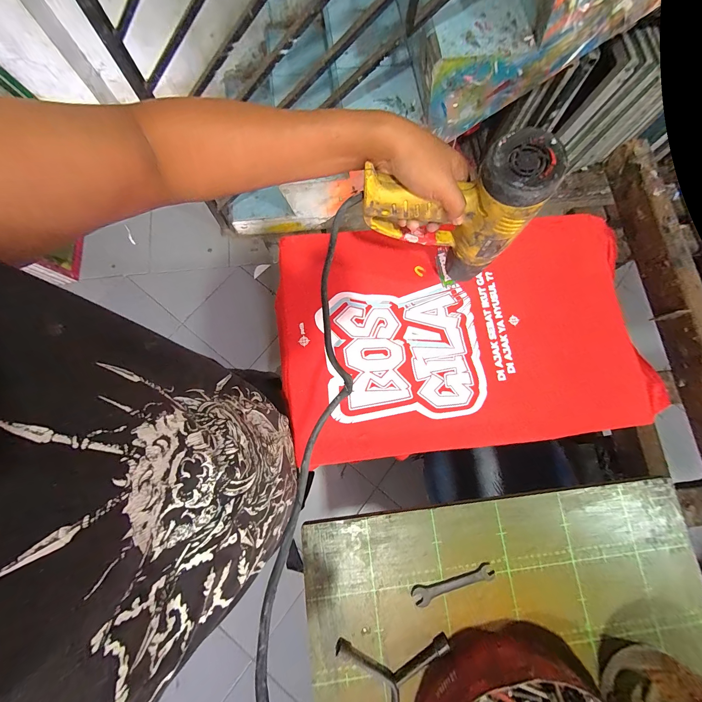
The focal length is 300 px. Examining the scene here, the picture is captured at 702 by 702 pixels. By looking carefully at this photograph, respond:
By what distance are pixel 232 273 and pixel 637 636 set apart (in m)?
1.69

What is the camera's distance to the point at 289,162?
0.941 feet

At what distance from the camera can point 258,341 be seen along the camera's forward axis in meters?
1.40

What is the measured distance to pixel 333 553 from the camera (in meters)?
0.44

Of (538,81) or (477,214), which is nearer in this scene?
(477,214)

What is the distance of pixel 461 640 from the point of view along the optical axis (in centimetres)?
42.2

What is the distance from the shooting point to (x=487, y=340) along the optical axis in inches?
20.26

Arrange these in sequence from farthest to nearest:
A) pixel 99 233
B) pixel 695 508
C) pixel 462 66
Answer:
pixel 99 233
pixel 462 66
pixel 695 508

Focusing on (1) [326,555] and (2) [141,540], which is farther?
(1) [326,555]

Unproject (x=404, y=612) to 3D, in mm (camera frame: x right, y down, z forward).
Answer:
(77, 377, 427)

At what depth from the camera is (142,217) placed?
142.6cm

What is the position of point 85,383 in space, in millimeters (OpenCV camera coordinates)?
(-164, 20, 182)

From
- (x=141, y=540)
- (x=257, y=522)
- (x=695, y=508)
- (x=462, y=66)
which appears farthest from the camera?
(x=462, y=66)

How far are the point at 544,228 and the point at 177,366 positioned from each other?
65.5 centimetres

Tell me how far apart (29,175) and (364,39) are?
135.9 cm

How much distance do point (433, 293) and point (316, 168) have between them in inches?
12.07

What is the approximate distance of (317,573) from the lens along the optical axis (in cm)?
43.1

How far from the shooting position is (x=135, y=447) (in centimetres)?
19.6

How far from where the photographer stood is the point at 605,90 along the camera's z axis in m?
1.12

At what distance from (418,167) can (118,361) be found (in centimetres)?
29.4

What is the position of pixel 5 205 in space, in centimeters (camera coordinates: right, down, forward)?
(-19.5, -8.2, 16.7)

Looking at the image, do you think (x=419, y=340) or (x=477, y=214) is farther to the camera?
(x=419, y=340)

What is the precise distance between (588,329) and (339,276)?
46.8 centimetres
